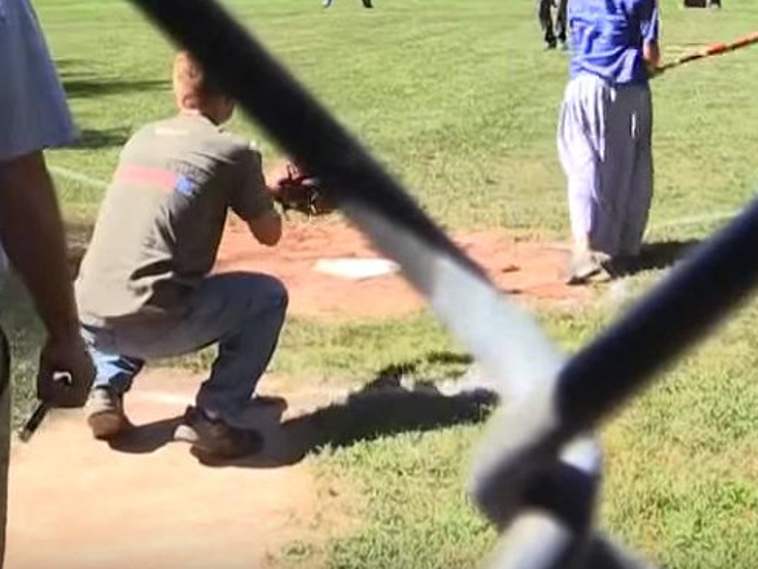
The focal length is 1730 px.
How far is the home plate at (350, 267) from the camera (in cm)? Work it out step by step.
Opposite edges: (312, 267), (398, 267)
Actual size ≈ 37.2 cm
Size in the image = 398 - 312 = 86 px
Distance = focal length × actual size / size in the image = 1730 × 37.2 / 86 = 748.3 cm
